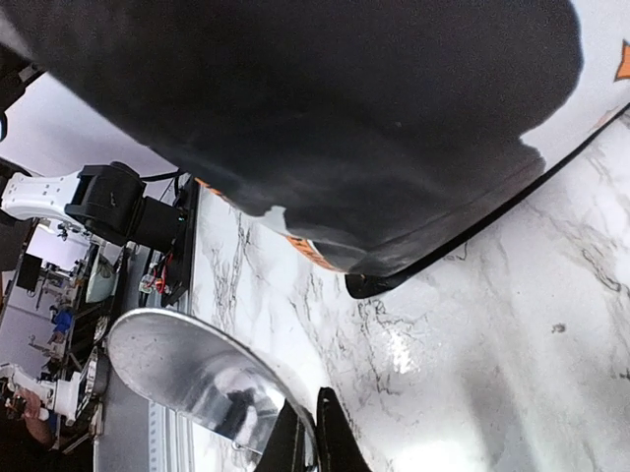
What's the depth of the surface at (x=413, y=408) in this frame? No need to be exact. Use a full sentence.
Answer:
The surface at (x=413, y=408) lies at roughly 0.12 m from the camera.
What's the depth of the surface at (x=39, y=107) in this frame? No need to be exact. Use a full sentence.
Answer:
The surface at (x=39, y=107) lies at roughly 0.46 m from the camera.
What's the depth of the surface at (x=520, y=47) in this frame? No need to be exact. Use a full sentence.
Answer:
The surface at (x=520, y=47) lies at roughly 0.05 m from the camera.
What's the depth of the surface at (x=50, y=322) in this frame? No need to be exact. Use a full sentence.
Answer:
The surface at (x=50, y=322) lies at roughly 2.55 m from the camera.
What's the depth of the surface at (x=110, y=175) in this frame? No need to be exact. Use a full sentence.
Answer:
The surface at (x=110, y=175) lies at roughly 0.34 m from the camera.
